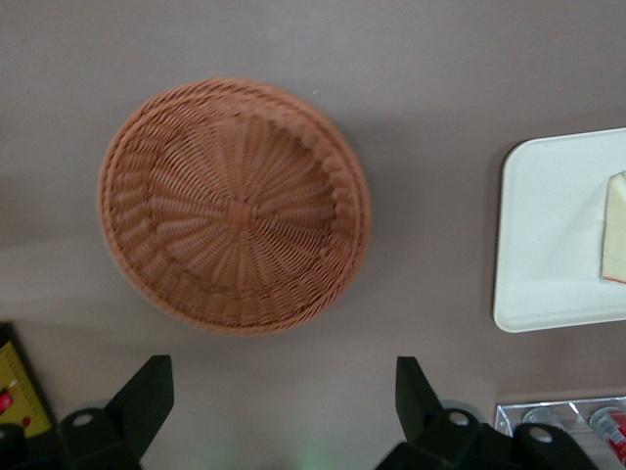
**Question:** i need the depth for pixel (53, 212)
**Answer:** I'd estimate 46.0 centimetres.

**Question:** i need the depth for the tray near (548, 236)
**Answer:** I'd estimate 48.0 centimetres.

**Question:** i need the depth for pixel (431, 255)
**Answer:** I'd estimate 49.0 centimetres.

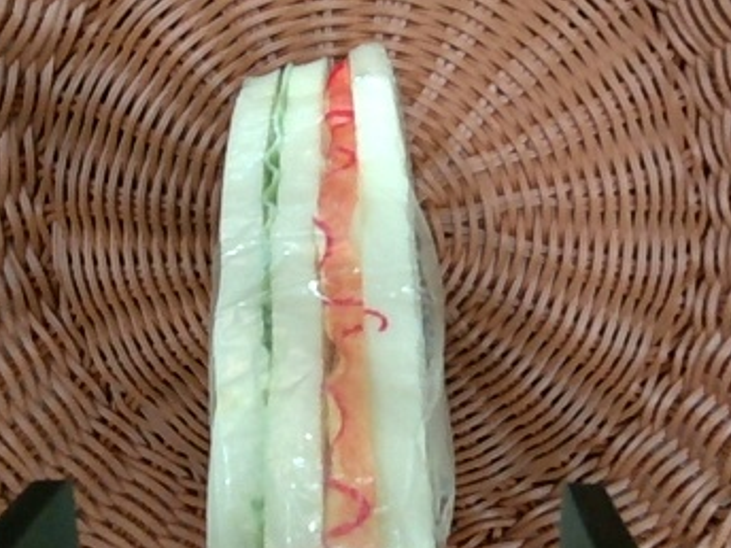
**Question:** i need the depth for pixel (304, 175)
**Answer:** I'd estimate 21.5 centimetres.

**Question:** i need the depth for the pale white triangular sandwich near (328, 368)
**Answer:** I'd estimate 18.9 centimetres.

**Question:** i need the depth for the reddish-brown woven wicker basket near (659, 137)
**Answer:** I'd estimate 25.2 centimetres.

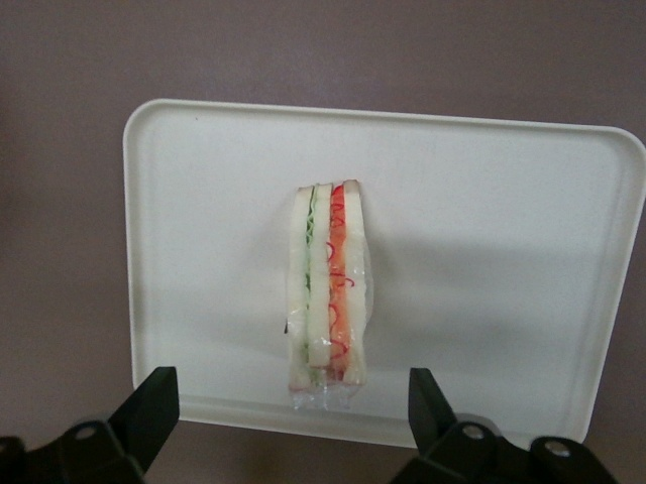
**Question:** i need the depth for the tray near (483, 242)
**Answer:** I'd estimate 29.5 centimetres.

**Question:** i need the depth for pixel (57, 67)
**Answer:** I'd estimate 29.7 centimetres.

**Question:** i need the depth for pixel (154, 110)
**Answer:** I'd estimate 29.6 centimetres.

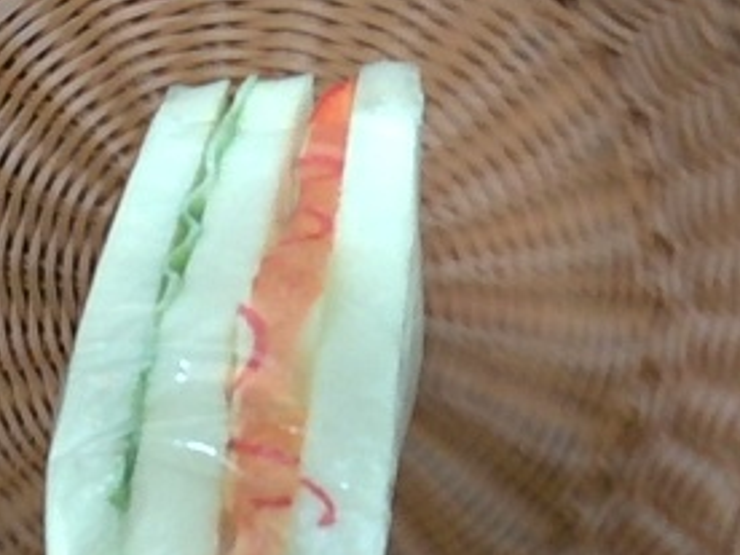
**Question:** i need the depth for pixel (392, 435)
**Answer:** I'd estimate 14.6 centimetres.

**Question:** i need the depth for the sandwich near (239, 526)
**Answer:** I'd estimate 13.4 centimetres.

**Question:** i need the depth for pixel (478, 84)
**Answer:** I'd estimate 27.7 centimetres.

